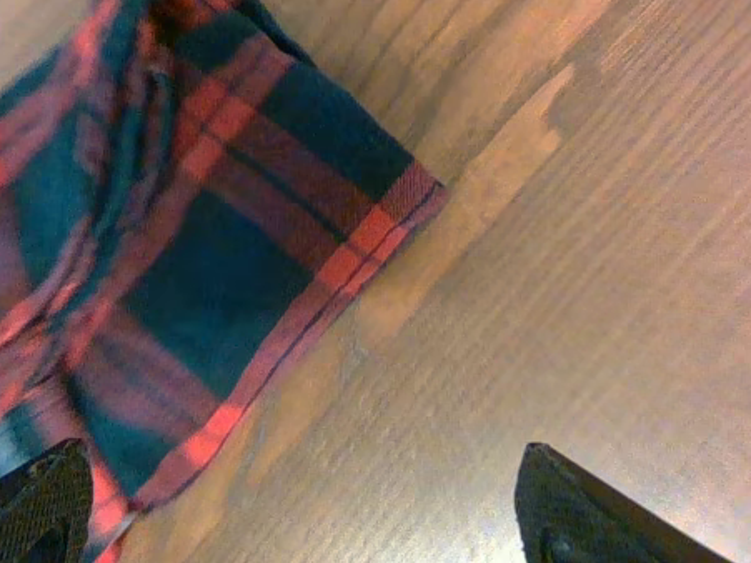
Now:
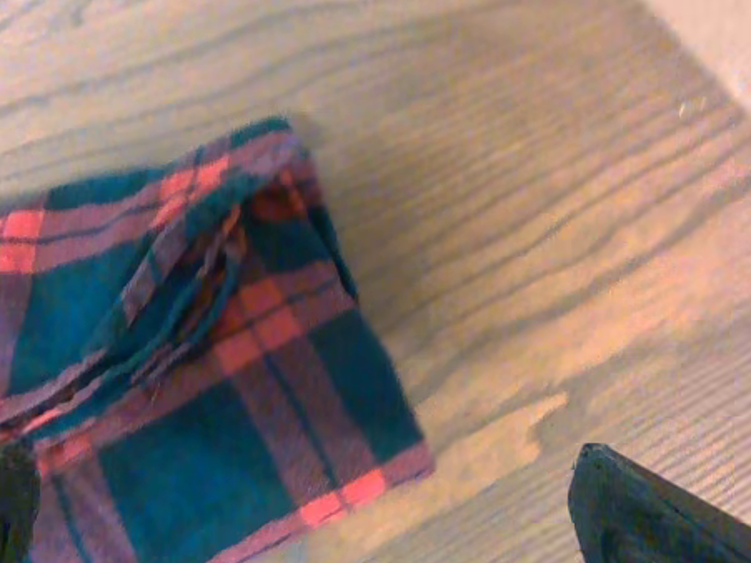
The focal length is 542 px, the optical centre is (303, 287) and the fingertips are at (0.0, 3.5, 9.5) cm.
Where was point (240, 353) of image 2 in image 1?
[205, 157]
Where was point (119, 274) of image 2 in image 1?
[67, 141]
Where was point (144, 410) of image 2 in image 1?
[144, 250]
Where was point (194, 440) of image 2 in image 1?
[194, 252]
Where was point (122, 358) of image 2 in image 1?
[102, 214]
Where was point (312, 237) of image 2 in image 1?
[236, 18]
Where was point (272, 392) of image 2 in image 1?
[245, 177]
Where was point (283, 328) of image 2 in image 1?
[235, 115]
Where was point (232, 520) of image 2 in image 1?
[257, 309]
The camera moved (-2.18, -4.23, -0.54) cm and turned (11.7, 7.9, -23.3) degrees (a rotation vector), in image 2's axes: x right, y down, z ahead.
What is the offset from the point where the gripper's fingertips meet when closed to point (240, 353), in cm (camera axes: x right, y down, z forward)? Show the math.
Same point in image 1: (205, 157)
Lens distortion: small
Without the rotation = (205, 157) rotated by (-11.7, -7.9, 23.3) degrees = (170, 223)
Disparity in y = 223 - 353 = -130 px
Pixels from centre = 223 - 287 = -64 px
Depth = (focal length × move down - pixels from centre × move ahead) / disparity = (542 × (-4.23) - (-64) × (-0.54)) / (-130) = (-2292.66 - 34.56) / (-130) = -2327.22 / (-130) = 17.9 cm
Right of the camera = (x - centre x) × depth / focal length = (240 - 303) × 17.9 / 542 = -2.1 cm
Down from the camera = (y - centre y) × depth / focal length = (353 - 287) × 17.9 / 542 = 2.2 cm
Offset = (right, down, depth) - fingertips = (-2.1, 2.2, 17.9) - (0.0, 3.5, 9.5) = (-2.1, -1.3, 8.4) cm
Between the fingers? no
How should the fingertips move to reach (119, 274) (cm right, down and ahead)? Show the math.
Same point in image 1: (67, 141)
Lens distortion: small
Without the rotation = (67, 141) rotated by (-11.7, -7.9, 23.3) degrees = (47, 151)
Disparity in y = 151 - 274 = -123 px
Pixels from centre = 151 - 287 = -136 px
Depth = (focal length × move down - pixels from centre × move ahead) / disparity = (542 × (-4.23) - (-136) × (-0.54)) / (-123) = (-2292.66 - 73.44) / (-123) = -2366.1 / (-123) = 19.2 cm
Right of the camera = (x - centre x) × depth / focal length = (119 - 303) × 19.2 / 542 = -6.5 cm
Down from the camera = (y - centre y) × depth / focal length = (274 - 287) × 19.2 / 542 = -0.5 cm
Offset = (right, down, depth) - fingertips = (-6.5, -0.5, 19.2) - (0.0, 3.5, 9.5) = (-6.5, -4.0, 9.7) cm
Between the fingers? no
